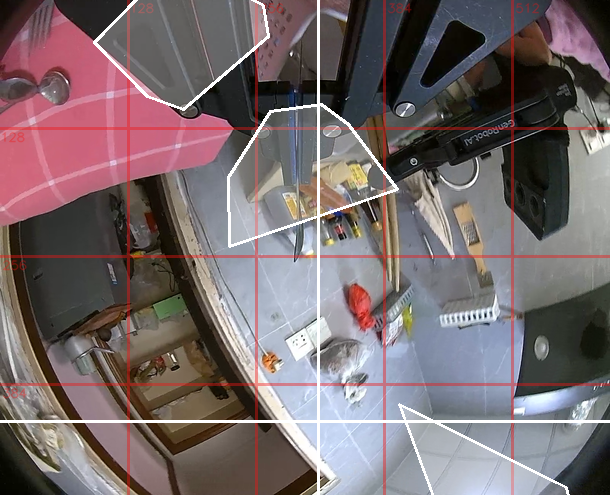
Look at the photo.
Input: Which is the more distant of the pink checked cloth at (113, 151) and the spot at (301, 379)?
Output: the spot at (301, 379)
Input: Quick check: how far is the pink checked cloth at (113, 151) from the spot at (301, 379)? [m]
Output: 0.793 m
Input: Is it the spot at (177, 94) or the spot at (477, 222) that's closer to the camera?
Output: the spot at (177, 94)
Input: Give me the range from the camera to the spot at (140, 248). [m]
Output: 1.382 m
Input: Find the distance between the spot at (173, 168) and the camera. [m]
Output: 0.356 m
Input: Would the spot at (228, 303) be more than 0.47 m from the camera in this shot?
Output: yes
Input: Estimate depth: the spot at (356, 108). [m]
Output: 0.065 m
